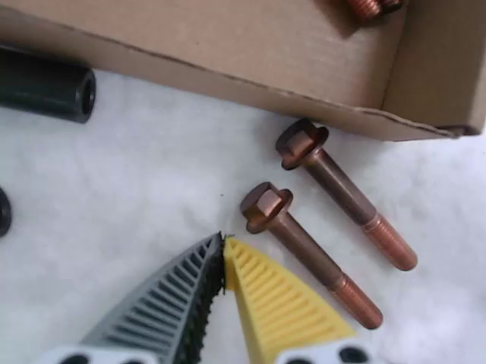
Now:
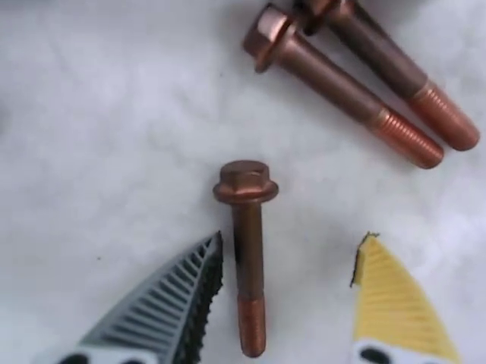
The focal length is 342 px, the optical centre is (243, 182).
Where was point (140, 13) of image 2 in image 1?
[156, 142]
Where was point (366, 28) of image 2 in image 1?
[331, 173]
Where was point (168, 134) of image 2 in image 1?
[166, 239]
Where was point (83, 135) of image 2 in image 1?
[91, 236]
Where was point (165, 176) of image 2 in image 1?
hidden
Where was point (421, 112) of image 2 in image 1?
[372, 237]
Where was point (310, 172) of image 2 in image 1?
hidden
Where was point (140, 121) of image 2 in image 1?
[144, 227]
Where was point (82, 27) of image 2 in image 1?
[107, 149]
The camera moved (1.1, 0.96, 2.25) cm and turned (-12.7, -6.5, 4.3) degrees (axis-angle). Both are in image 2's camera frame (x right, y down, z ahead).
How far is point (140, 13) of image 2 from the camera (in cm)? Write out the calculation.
In image 1: (156, 142)
Lens distortion: small
Corrected for the turn = (156, 142) rotated by (12.7, 6.5, -4.3) degrees = (187, 69)
Disparity in y = 69 - 13 = 56 px
Pixels from centre = 69 - 182 = -113 px
Depth = (focal length * move down - pixels from centre * move ahead) / disparity = (342 * 0.96 - (-113) * 2.25) / 56 = (328.32 - (-254.25)) / 56 = 582.57 / 56 = 10.4 cm
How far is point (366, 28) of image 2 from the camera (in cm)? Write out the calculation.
In image 1: (331, 173)
Lens distortion: small
Corrected for the turn = (331, 173) rotated by (12.7, 6.5, -4.3) degrees = (374, 85)
Disparity in y = 85 - 28 = 57 px
Pixels from centre = 85 - 182 = -97 px
Depth = (focal length * move down - pixels from centre * move ahead) / disparity = (342 * 0.96 - (-97) * 2.25) / 57 = (328.32 - (-218.25)) / 57 = 546.57 / 57 = 9.6 cm
